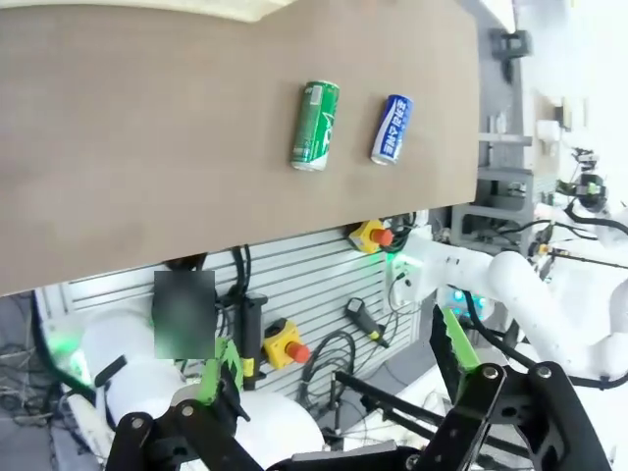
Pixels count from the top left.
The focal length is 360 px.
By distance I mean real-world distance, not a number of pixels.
Kindly provide the distance between the point at 361,348 and the point at 506,299. Tell me briefly. Best guess: 17.1 inches.
From the camera, how far is the point at 506,299? Tell me briefly. About 29.1 inches from the camera.
At what distance from the camera does the point at 421,398 appear? Tell me briefly. The camera is 44.0 inches from the point at 421,398.
dist the point at 421,398 to the point at 574,296? Tell me briefly. They're about 93.9 inches apart.
